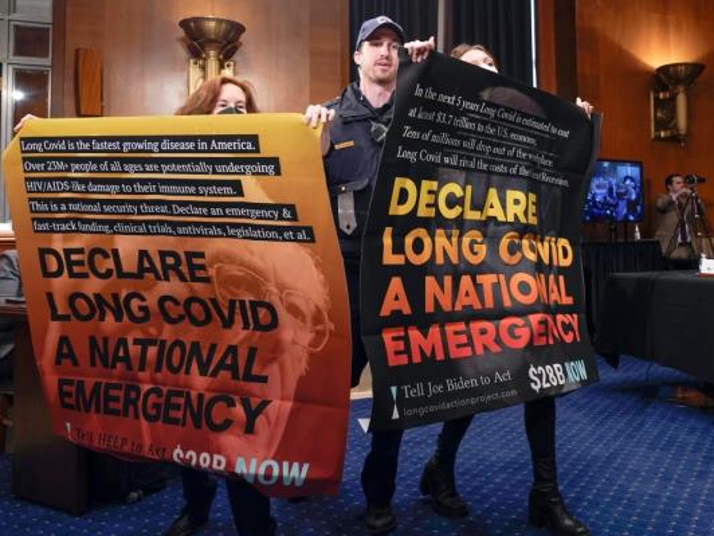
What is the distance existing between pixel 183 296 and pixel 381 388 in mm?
388

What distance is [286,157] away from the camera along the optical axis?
100 centimetres

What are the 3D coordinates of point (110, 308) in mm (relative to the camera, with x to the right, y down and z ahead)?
(-448, 73, 1090)

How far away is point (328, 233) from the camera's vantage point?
0.99 meters

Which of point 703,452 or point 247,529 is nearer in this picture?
point 247,529

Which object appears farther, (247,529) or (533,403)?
(533,403)

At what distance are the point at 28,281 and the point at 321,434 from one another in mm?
636

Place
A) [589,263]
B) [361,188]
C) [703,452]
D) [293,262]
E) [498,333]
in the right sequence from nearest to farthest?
[293,262]
[498,333]
[361,188]
[703,452]
[589,263]

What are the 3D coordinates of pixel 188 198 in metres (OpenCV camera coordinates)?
(-0.29, -0.12, 1.04)

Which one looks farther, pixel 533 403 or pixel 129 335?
pixel 533 403

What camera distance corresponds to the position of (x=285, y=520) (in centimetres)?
173

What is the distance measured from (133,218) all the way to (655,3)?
6.72 metres

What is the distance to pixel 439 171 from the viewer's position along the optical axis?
3.67 feet

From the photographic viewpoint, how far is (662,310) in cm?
278

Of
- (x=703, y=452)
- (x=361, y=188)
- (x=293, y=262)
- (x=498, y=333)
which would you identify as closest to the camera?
(x=293, y=262)

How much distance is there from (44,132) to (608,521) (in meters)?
1.71

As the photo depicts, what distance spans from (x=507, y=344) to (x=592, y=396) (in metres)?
2.39

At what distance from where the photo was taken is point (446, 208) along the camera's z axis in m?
1.14

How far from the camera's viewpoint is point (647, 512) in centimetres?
173

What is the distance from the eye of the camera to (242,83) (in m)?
1.49

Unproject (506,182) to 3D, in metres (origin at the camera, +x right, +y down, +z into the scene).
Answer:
(0.32, -0.18, 1.24)

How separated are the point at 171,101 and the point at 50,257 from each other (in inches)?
182

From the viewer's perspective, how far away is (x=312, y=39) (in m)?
5.64
